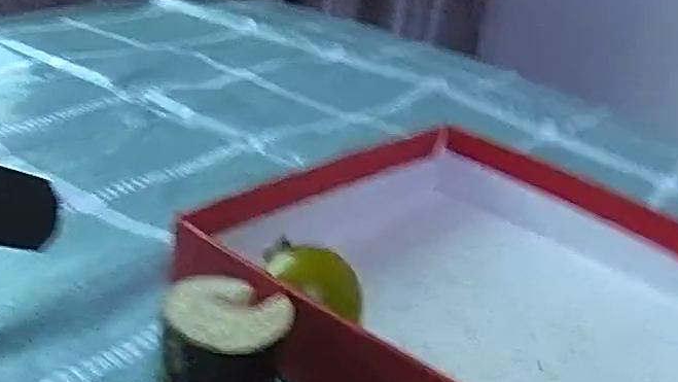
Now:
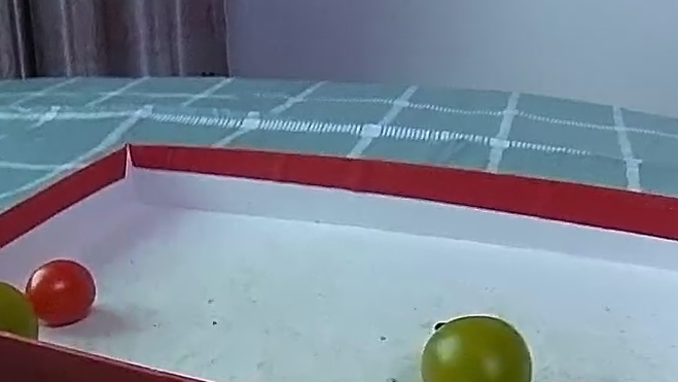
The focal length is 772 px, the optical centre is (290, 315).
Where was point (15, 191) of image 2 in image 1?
[304, 129]
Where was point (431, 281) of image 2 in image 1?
out of view
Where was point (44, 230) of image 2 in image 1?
[352, 192]
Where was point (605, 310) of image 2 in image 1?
out of view
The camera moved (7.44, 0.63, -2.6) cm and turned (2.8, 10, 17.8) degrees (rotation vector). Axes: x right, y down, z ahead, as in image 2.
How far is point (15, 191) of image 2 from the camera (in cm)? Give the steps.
Same point in image 1: (304, 129)
Lens distortion: too large to triangulate
Depth ≈ 45.9 cm
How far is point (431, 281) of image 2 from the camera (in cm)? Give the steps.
Same point in image 1: out of view, so can't triangulate
Depth ≈ 32.3 cm
